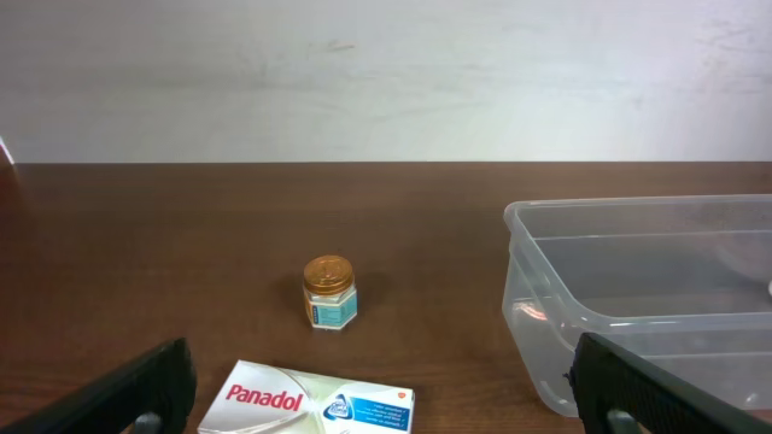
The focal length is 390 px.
If you were aiming the camera, would you swing it left or right to put the container at column 639, row 270 dead centre?
A) right B) left
-> A
Seen from the wrist camera, if the jar were carried over to a box held by the gripper, which way would the jar move, left or right?
A) left B) right
-> B
